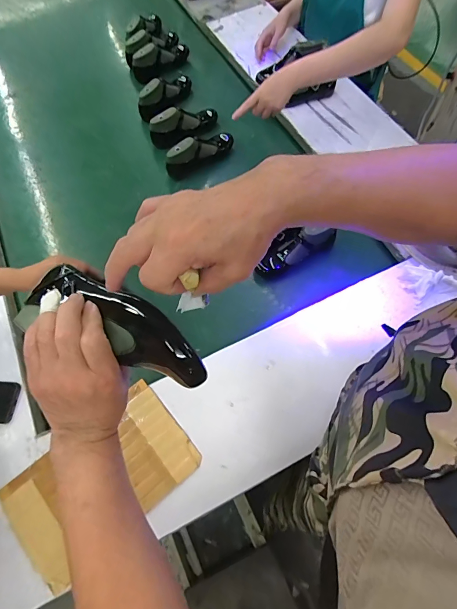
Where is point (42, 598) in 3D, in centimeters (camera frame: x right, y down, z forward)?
(-30.2, 47.6, 57.8)

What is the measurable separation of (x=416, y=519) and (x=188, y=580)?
99.1cm

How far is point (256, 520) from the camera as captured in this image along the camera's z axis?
1.01 m

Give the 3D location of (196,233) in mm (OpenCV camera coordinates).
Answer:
(-24, -54, 269)

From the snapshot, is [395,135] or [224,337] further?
[395,135]

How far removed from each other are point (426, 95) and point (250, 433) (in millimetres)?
2164

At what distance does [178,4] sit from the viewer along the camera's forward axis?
139.5 cm

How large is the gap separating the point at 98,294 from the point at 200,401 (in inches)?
14.69

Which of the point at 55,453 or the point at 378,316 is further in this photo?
the point at 378,316

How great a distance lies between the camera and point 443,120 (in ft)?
5.04

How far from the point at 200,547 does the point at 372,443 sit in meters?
0.98

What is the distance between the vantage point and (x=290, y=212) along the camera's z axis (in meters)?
0.28

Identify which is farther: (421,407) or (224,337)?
(224,337)

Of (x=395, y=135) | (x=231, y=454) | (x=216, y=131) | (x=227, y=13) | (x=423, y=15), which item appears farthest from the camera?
(x=423, y=15)

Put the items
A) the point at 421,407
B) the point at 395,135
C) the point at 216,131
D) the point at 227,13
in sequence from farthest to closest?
the point at 227,13 → the point at 216,131 → the point at 395,135 → the point at 421,407

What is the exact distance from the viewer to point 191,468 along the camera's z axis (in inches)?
24.87

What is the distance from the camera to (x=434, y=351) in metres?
0.30

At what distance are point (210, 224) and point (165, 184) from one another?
82.8 centimetres

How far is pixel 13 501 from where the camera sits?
0.62m

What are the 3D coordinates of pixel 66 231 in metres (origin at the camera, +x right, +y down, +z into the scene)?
(-0.428, -0.193, 0.946)

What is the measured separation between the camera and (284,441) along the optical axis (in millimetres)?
651

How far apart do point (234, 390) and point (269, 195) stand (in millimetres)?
482

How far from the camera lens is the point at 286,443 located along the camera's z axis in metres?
0.65
